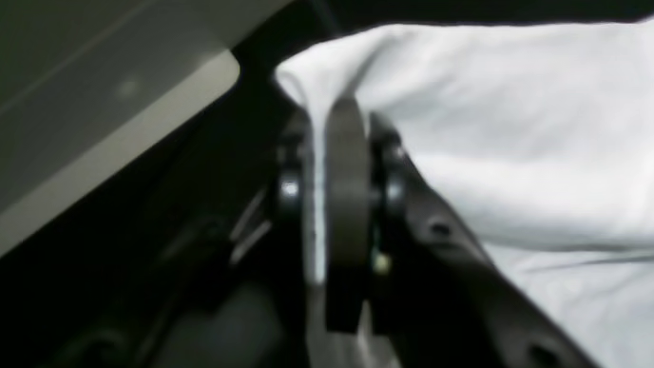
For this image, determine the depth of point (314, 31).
53.7 centimeters.

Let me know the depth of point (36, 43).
50.3 centimeters.

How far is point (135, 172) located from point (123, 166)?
2.1 centimeters.

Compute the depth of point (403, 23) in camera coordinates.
49.2 centimeters.

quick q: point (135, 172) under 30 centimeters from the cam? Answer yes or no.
No.

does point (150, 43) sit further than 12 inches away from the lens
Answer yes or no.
Yes.

